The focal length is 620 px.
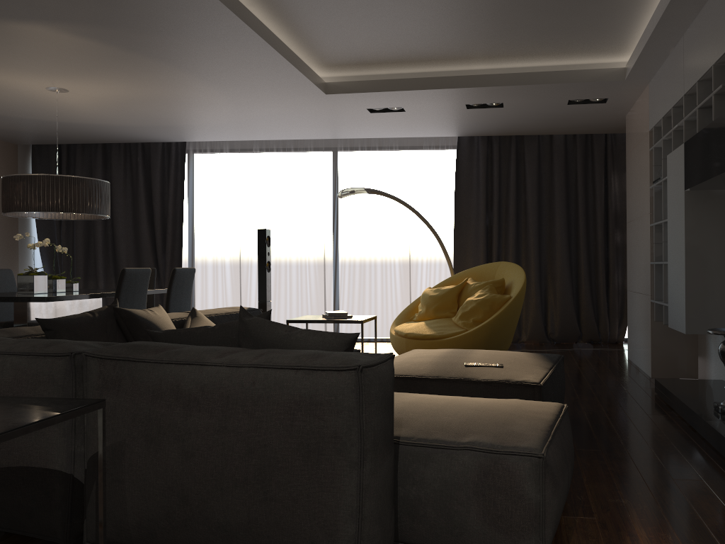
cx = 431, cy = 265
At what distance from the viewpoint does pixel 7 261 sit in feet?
24.7

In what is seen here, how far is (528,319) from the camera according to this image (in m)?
7.57

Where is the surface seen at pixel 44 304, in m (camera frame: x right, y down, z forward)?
(-3.16, 0.31, 5.09)

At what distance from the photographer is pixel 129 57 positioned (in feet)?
14.9

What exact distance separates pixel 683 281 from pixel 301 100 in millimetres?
3660

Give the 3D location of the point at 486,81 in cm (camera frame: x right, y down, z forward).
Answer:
(48, -159, 536)

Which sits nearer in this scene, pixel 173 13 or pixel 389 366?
pixel 389 366

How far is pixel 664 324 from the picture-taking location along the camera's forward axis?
480 cm

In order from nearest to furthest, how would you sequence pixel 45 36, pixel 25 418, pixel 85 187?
pixel 25 418, pixel 45 36, pixel 85 187

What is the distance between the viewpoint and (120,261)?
787 cm

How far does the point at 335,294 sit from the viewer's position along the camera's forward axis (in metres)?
7.93

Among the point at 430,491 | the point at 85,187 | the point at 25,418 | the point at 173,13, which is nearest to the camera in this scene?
the point at 25,418

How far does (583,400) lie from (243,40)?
3.43 metres

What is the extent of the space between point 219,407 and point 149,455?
29 centimetres

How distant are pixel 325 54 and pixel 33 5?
2.05m

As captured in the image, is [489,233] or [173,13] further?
[489,233]

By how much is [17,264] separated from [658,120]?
7.53 metres

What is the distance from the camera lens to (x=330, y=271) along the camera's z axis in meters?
8.00

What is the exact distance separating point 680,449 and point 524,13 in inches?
116

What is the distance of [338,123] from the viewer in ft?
21.9

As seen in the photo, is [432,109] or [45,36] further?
[432,109]

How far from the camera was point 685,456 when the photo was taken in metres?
3.12

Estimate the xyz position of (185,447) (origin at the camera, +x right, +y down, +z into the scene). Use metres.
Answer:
(-0.76, 0.56, 1.92)
